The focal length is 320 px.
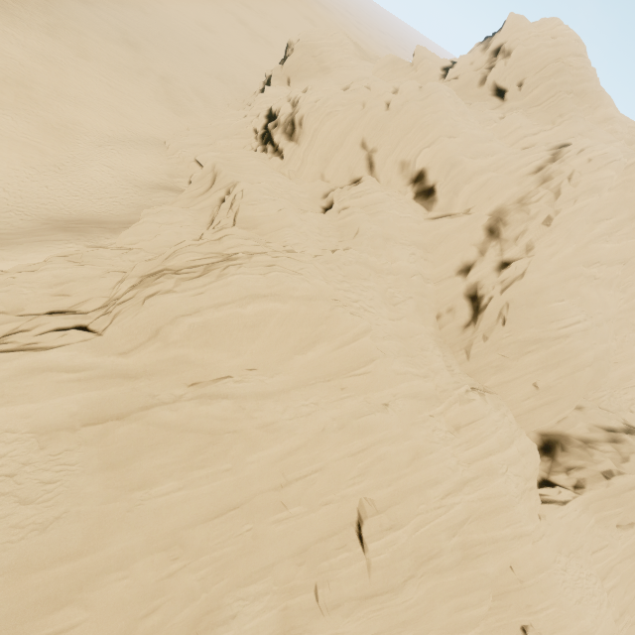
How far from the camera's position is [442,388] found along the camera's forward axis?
18.5 m

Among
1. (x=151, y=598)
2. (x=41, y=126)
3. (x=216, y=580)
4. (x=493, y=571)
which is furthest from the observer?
(x=41, y=126)

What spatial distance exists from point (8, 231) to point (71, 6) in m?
42.8

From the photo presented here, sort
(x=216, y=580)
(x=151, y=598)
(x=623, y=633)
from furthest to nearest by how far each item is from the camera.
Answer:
(x=623, y=633)
(x=216, y=580)
(x=151, y=598)

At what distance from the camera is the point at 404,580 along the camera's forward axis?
14.2 metres

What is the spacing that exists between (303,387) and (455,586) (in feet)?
39.6

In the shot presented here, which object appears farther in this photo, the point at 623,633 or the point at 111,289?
the point at 623,633

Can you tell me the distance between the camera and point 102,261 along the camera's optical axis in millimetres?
16938

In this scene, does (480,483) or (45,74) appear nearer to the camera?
(480,483)

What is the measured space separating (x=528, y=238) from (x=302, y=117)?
19.0 m

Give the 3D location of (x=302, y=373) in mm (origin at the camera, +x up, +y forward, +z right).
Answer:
(-2522, 14281, -692)

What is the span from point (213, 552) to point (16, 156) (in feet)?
108

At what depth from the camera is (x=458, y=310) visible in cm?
2173

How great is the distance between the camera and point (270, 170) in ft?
83.2

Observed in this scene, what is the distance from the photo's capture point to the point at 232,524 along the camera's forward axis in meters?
13.3

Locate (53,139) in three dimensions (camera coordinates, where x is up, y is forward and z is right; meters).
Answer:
(15.80, 28.17, -23.46)

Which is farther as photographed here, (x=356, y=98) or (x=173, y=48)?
(x=173, y=48)

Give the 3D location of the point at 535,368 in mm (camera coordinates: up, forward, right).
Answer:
(-3168, 19688, 13504)

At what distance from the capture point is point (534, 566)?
1744 cm

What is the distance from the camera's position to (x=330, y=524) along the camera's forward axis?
15.8 metres

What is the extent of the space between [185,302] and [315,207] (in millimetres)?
14812

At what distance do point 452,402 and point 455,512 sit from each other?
543cm

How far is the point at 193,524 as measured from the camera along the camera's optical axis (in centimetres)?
1212
